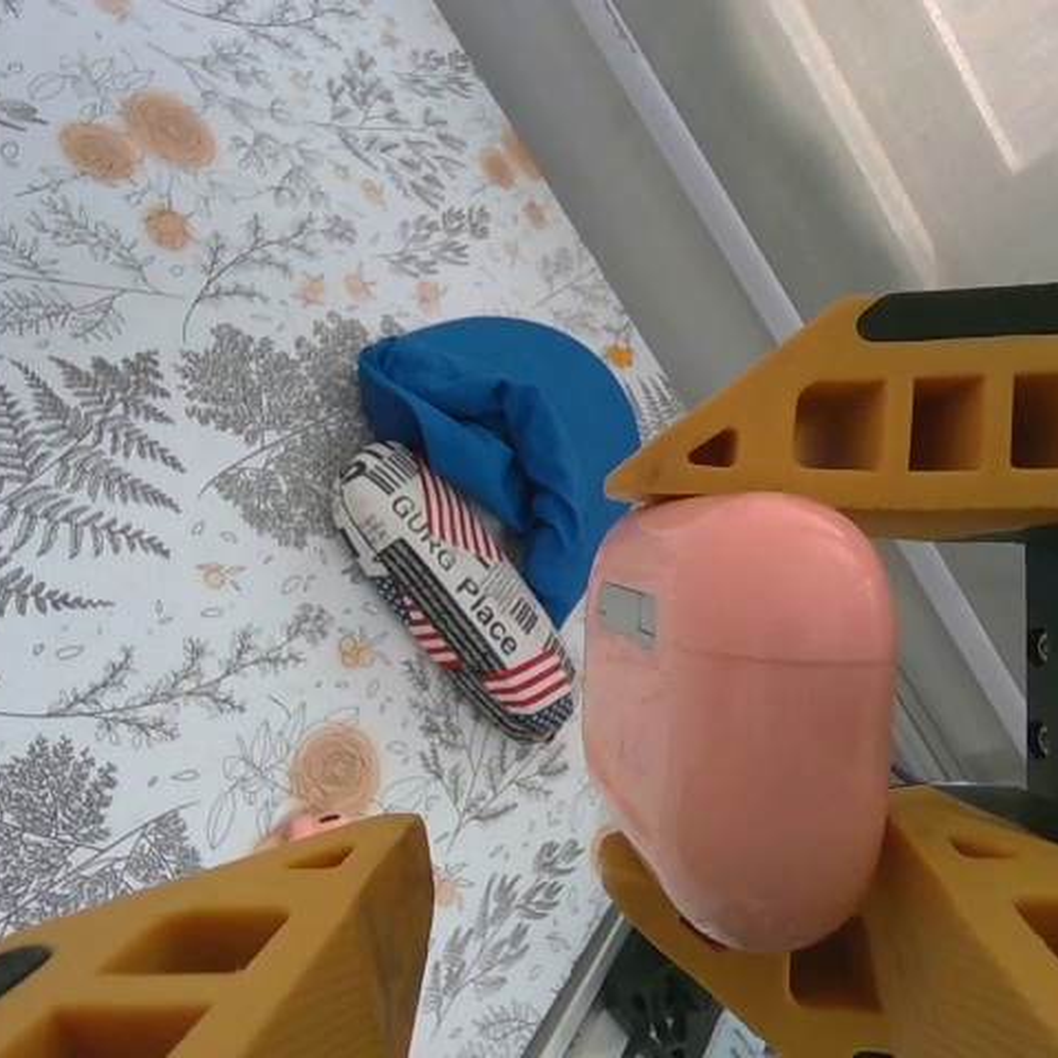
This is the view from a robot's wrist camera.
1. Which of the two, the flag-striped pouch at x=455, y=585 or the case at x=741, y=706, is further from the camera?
the flag-striped pouch
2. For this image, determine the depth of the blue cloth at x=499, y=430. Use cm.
43.6cm
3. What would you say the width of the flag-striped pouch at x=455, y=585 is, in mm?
61mm
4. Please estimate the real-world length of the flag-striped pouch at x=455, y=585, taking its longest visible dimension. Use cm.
15.8cm
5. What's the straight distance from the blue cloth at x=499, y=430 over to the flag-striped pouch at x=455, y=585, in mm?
89mm
